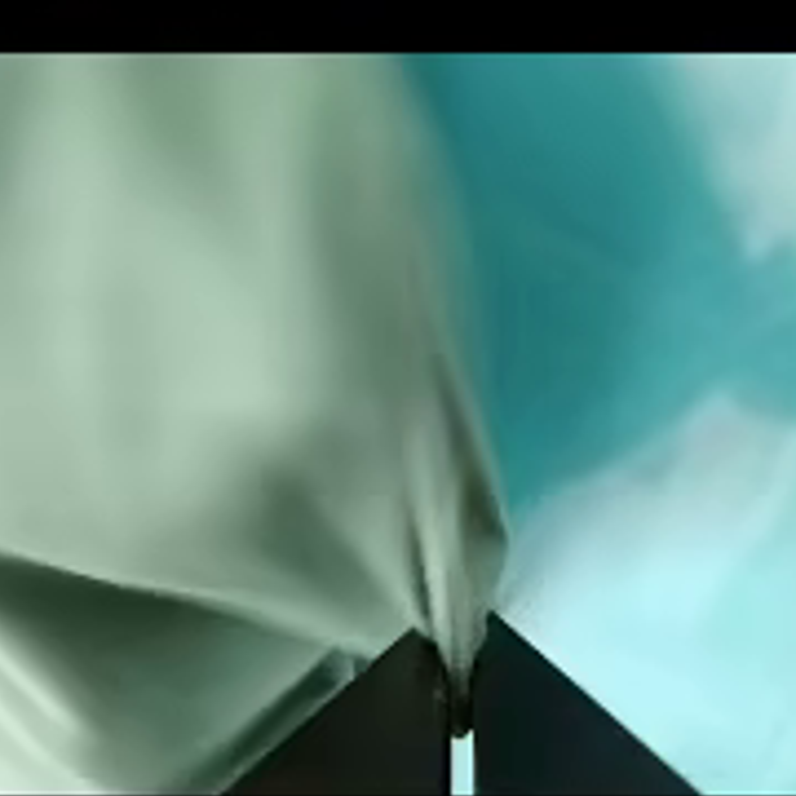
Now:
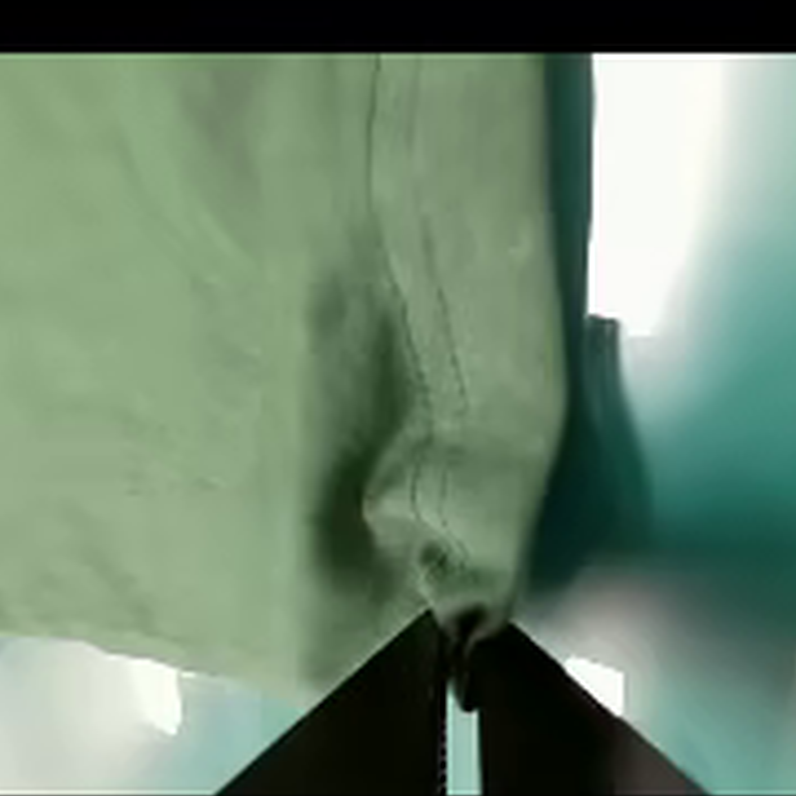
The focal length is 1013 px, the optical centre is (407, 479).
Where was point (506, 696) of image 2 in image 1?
on the gripper
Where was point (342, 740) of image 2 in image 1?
on the gripper
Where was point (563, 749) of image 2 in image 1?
on the gripper
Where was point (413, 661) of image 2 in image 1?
on the gripper
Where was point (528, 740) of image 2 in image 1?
on the gripper
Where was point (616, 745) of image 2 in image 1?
on the gripper
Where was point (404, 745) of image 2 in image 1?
on the gripper
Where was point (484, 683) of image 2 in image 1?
on the gripper
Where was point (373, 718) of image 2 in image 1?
on the gripper
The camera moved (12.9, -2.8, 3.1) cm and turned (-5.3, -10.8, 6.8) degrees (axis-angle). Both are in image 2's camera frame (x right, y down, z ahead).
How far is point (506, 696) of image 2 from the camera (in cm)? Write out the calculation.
Same point in image 1: it moves with the camera, so can't triangulate
Estimated depth: about 13.0 cm
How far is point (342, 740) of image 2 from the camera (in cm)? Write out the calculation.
Same point in image 1: it moves with the camera, so can't triangulate
Estimated depth: about 11.7 cm
